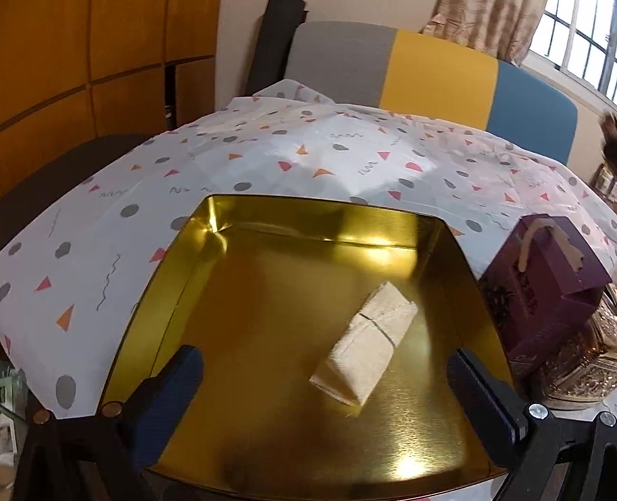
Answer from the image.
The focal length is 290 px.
- the purple box at (549,286) distance to camera: 0.158 m
- the spotted cloth at (303,158) distance to camera: 0.506 m
- the spot at (536,107) distance to camera: 0.700 m
- the spot at (468,173) distance to camera: 0.635 m
